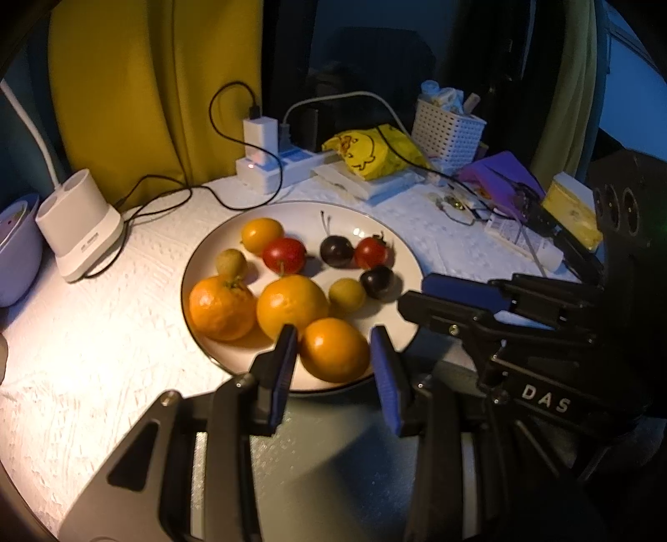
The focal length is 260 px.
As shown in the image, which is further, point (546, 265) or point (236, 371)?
point (546, 265)

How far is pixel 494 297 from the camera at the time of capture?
0.131 metres

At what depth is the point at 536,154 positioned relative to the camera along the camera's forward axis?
1.973 feet

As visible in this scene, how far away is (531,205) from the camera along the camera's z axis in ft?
0.956

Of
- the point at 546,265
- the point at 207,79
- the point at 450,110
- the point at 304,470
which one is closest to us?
the point at 304,470

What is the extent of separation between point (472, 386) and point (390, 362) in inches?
4.63

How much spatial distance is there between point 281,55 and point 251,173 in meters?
0.196

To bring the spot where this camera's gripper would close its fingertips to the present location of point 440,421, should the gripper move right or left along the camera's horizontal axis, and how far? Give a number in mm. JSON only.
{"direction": "right", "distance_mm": 31}

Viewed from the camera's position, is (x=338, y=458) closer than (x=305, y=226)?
Yes

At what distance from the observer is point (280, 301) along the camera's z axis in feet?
0.449

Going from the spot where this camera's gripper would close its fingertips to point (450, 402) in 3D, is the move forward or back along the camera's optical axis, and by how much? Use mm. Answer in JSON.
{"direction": "back", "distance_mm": 65}

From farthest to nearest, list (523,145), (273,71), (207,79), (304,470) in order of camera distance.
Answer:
1. (523,145)
2. (273,71)
3. (207,79)
4. (304,470)

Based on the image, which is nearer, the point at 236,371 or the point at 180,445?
the point at 180,445

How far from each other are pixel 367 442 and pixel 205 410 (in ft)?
0.342

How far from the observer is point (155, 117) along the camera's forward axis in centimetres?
19.7

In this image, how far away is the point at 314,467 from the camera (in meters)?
0.113

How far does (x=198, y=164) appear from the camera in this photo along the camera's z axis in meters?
0.286

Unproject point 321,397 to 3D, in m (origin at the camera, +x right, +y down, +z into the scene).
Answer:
(-0.006, 0.080, 0.145)

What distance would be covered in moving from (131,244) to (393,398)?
0.284 m

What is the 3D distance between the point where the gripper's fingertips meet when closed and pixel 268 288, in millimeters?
45

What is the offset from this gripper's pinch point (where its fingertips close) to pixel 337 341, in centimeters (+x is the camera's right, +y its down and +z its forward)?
(0.3, -0.1, -1.6)

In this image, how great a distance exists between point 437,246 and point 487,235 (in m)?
0.092

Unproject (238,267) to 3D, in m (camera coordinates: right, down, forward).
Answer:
(-0.070, -0.001, 0.183)

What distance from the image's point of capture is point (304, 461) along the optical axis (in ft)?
0.378

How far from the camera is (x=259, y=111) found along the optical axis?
0.268 metres

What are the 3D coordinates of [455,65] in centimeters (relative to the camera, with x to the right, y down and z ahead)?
(38.7, -63.9, 53.7)

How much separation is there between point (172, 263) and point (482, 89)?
105.5 centimetres
